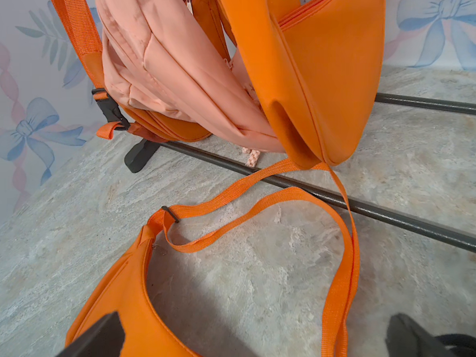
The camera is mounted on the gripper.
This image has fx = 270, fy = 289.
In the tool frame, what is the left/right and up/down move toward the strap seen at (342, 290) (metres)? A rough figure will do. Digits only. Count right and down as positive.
[0.08, 0.12]
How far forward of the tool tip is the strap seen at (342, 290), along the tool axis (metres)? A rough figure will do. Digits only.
0.13
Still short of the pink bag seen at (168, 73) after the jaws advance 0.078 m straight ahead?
Yes
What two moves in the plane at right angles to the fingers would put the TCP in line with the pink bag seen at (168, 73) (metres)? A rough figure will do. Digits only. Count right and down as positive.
[-0.08, -0.06]
